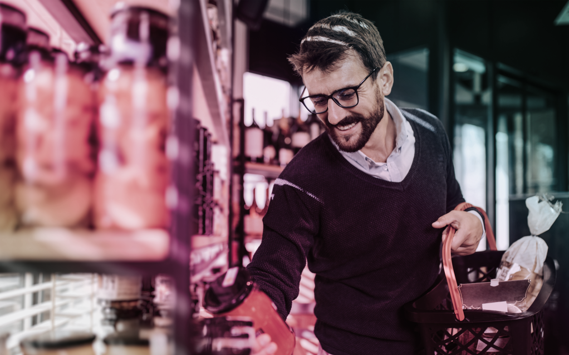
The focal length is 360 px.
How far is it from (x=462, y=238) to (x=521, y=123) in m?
4.08

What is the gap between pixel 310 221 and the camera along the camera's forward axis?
1184mm

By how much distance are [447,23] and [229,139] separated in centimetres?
200

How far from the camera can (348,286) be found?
1240 mm

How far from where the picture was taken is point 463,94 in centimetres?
594

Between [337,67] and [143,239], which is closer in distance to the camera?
[143,239]

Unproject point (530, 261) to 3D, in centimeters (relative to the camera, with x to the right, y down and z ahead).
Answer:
(76, 26, 111)

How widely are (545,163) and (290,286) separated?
15.5ft

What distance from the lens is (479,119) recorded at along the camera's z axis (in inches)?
237

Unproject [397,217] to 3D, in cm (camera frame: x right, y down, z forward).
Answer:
(37, 13, 119)

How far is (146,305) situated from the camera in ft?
2.39

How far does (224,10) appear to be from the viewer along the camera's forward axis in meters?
1.78

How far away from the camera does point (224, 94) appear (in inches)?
78.4

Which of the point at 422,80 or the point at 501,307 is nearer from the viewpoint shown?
the point at 501,307

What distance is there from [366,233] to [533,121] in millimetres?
4361

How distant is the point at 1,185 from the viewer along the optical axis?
0.53 m

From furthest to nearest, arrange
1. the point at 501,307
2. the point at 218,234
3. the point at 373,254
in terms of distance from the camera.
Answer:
the point at 218,234 > the point at 373,254 > the point at 501,307

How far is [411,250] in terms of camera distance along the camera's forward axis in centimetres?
121

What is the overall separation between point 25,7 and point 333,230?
40.0 inches

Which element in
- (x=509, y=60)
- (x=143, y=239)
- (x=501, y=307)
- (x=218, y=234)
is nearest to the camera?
(x=143, y=239)

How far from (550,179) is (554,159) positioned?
0.25 meters

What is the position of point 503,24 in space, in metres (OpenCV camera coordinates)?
(2.14, -1.50, 3.51)
